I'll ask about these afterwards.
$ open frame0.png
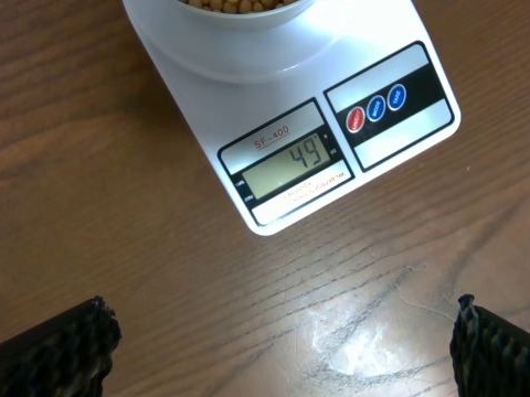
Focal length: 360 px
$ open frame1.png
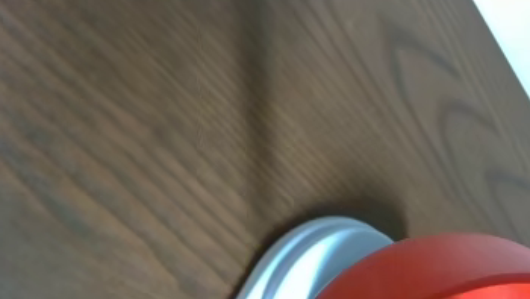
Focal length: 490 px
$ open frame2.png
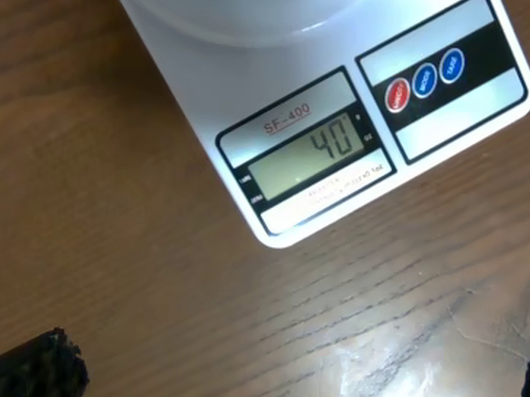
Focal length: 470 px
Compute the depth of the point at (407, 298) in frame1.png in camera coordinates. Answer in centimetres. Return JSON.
{"answer_cm": 7.3}
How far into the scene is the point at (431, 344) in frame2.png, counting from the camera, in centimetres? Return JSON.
{"answer_cm": 23.8}
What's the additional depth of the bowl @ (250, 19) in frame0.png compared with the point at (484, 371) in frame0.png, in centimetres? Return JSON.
{"answer_cm": 8.9}
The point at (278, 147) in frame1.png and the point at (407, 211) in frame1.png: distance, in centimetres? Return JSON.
{"answer_cm": 15.1}
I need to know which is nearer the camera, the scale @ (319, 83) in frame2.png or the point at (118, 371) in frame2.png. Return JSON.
{"answer": "scale @ (319, 83) in frame2.png"}
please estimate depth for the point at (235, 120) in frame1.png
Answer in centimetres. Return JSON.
{"answer_cm": 32.1}
